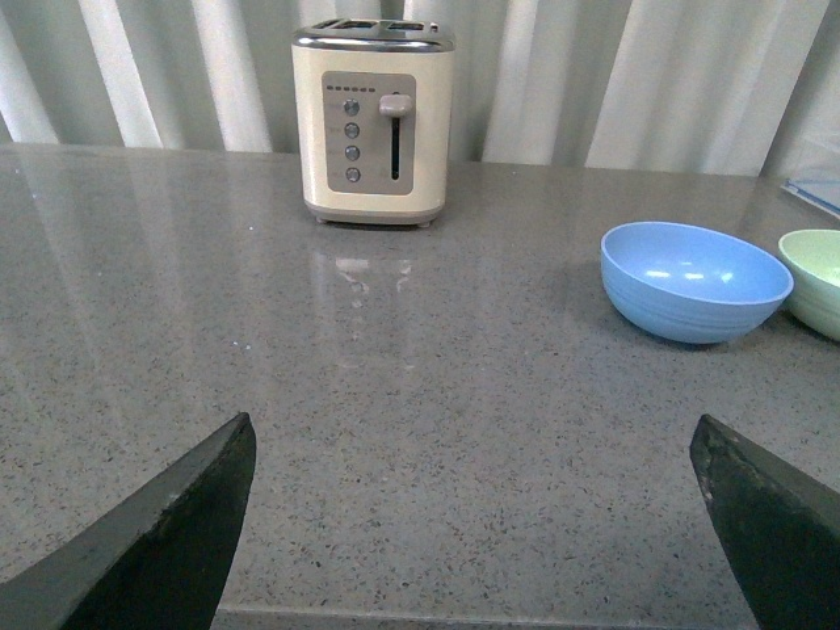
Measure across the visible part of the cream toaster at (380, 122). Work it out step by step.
Physical size ≈ 14.2 cm
Opposite edges: (298, 122), (449, 122)
Size in the image = 449 − 298 = 151 px
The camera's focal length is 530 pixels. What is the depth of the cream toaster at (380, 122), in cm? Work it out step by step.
Depth = focal length × physical size / size in the image = 530 × 14.2 / 151 = 49.8 cm
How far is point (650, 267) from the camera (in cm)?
44.4
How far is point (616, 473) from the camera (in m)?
0.280
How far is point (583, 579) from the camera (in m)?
0.228
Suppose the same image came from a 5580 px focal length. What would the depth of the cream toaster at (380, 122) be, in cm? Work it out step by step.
Depth = focal length × physical size / size in the image = 5580 × 14.2 / 151 = 524.7 cm
